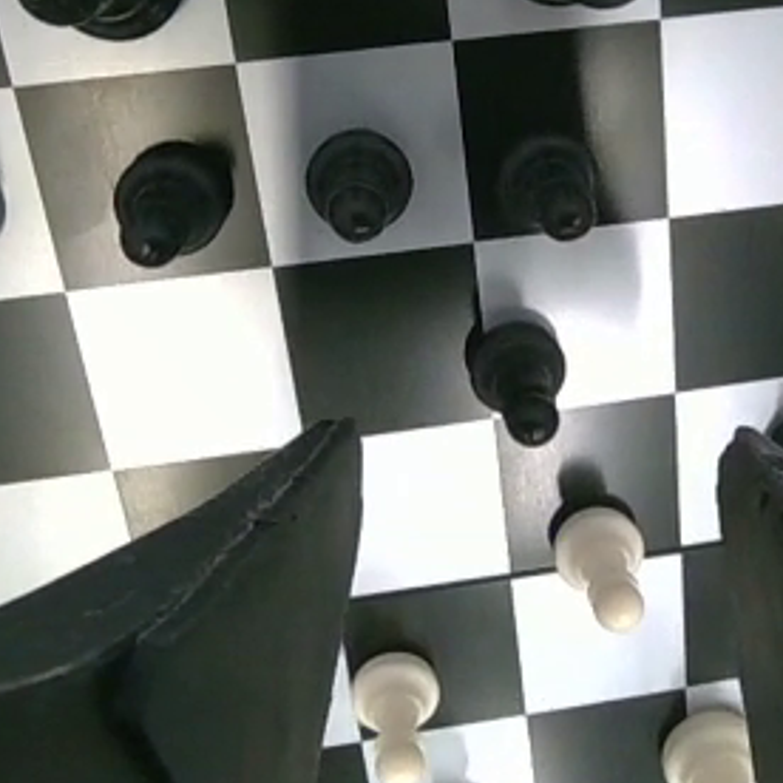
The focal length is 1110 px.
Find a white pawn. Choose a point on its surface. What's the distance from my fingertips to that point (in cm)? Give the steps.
Where the fingertips would meet: at (534, 446), depth ≈ 14.9 cm
White pawn: at (602, 557), depth ≈ 19.1 cm
Ahead = object depth - fingertip depth = 19.1 - 14.9 = 4.2 cm
Right of the fingertips ≈ 1.1 cm
Down from the fingertips ≈ 2.5 cm
Total distance = sqrt(ahead^2 + right^2 + down^2) = sqrt(4.2^2 + 1.1^2 + 2.5^2) = 5.0 cm
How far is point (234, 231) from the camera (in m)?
0.170
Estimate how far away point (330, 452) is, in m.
0.128
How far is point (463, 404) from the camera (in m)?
0.186
